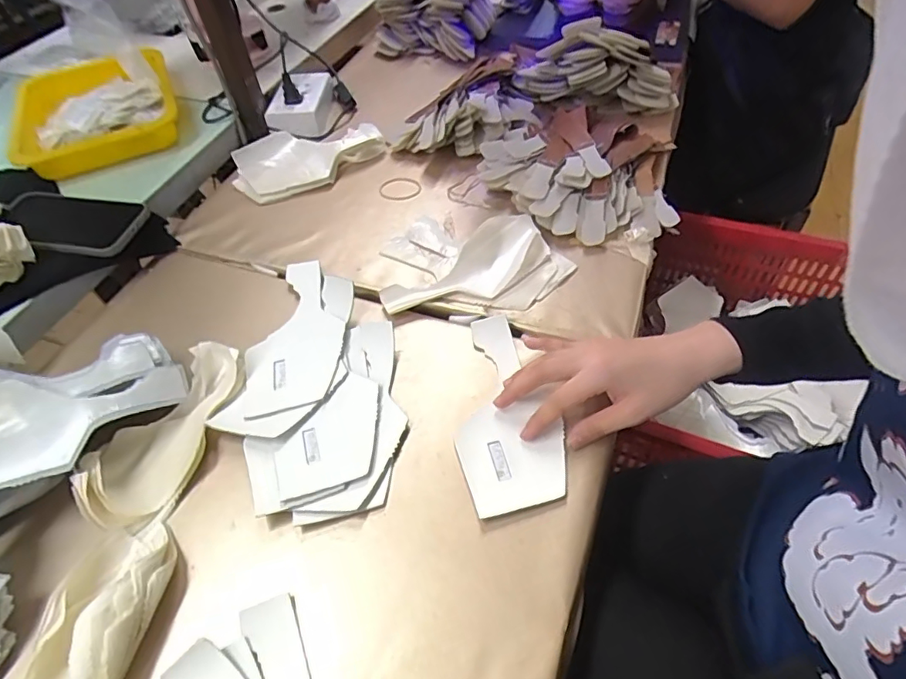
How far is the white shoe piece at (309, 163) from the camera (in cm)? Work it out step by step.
Edge pixels: (232, 183), (382, 135)
True size ≈ 20.5 cm
Size in pixels = √((382 - 232)² + (183 - 135)²) = 157 px
Focal length ≈ 530 px
Depth = focal length × true size / size in pixels = 530 × 20.5 / 157 = 69.2 cm
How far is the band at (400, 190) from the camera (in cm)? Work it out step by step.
Edge pixels: (379, 189), (422, 189)
True size ≈ 5.4 cm
Size in pixels = 422 - 379 = 43 px
Depth = focal length × true size / size in pixels = 530 × 5.4 / 43 = 66.6 cm
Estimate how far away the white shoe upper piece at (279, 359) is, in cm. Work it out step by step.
Edge pixels: (319, 263), (231, 433)
True size ≈ 18.1 cm
Size in pixels = √((319 - 231)² + (433 - 263)²) = 191 px
Depth = focal length × true size / size in pixels = 530 × 18.1 / 191 = 50.2 cm
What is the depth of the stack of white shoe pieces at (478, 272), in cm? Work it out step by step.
Edge pixels: (388, 314), (532, 219)
True size ≈ 17.5 cm
Size in pixels = √((532 - 388)² + (314 - 219)²) = 173 px
Depth = focal length × true size / size in pixels = 530 × 17.5 / 173 = 53.6 cm
